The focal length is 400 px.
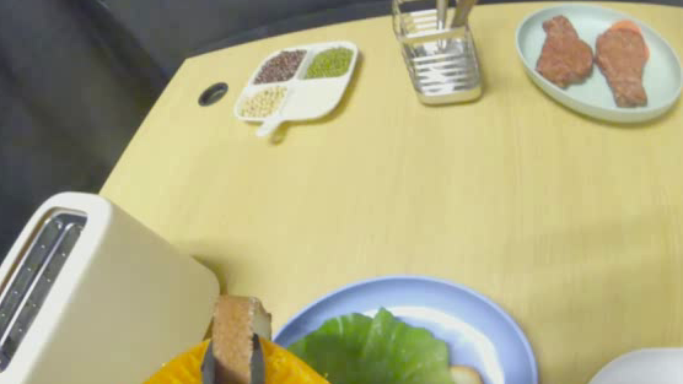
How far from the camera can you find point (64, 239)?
0.802 feet

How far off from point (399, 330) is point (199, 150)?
37.3 centimetres

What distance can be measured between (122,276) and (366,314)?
0.177m

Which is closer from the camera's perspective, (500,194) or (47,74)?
(500,194)

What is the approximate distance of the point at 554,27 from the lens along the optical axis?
40.6 cm

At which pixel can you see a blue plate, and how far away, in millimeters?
(496,341), 246 millimeters

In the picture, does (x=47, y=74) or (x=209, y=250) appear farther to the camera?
(x=47, y=74)

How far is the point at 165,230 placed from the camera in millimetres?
432

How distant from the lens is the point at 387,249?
0.340m

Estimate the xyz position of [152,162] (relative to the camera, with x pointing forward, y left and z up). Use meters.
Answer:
(0.522, 0.264, 0.049)

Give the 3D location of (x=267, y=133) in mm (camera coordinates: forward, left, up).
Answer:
(448, 83, 77)

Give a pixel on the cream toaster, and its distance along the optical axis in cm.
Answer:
(81, 315), 20.3 cm

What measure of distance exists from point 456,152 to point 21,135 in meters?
0.697

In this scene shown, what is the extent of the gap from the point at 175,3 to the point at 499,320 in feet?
2.422

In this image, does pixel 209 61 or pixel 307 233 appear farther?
pixel 209 61

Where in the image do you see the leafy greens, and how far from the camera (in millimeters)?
[388, 369], 240 millimeters

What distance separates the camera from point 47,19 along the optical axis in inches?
21.27

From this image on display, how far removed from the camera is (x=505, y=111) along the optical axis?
387 millimetres

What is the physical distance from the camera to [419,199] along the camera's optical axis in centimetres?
36.0

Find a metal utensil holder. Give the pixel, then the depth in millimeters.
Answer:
(437, 55), 368 millimeters

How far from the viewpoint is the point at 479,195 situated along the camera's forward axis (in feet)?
1.123
